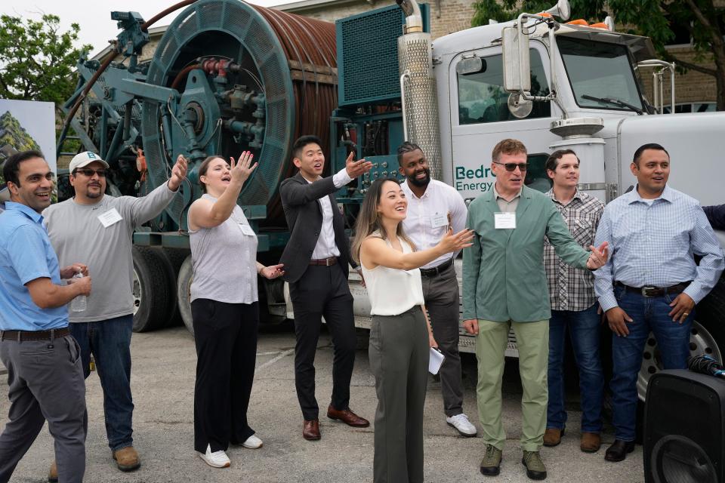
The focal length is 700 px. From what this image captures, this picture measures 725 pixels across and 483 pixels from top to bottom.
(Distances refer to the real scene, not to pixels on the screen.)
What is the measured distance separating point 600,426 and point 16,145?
5.94 m

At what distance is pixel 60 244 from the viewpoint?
154 inches

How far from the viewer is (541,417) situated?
153 inches

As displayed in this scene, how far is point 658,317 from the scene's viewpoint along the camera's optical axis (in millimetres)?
3926

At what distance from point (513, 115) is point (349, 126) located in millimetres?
1799

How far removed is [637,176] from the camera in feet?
13.3

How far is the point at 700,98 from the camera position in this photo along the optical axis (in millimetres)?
15000

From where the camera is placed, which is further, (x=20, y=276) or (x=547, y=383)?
(x=547, y=383)

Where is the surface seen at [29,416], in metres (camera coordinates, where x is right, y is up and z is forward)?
(-1.61, -0.85, 3.40)

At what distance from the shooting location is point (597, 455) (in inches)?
163

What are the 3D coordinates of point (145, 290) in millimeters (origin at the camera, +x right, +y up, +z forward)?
(-2445, -549, 7902)

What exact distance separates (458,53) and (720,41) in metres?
8.38

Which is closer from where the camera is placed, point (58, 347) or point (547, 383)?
point (58, 347)

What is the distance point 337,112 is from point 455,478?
373 cm

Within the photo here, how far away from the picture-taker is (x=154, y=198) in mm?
4109

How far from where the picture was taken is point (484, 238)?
3.97 metres

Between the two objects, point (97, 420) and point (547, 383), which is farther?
point (97, 420)

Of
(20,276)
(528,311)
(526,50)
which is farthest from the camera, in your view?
(526,50)

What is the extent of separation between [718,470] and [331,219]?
271cm

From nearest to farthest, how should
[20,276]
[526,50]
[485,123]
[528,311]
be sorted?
[20,276]
[528,311]
[526,50]
[485,123]

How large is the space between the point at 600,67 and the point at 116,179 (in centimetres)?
628

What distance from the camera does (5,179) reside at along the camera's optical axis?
336 cm

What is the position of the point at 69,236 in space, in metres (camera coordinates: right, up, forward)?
(-1.64, 0.03, 3.93)
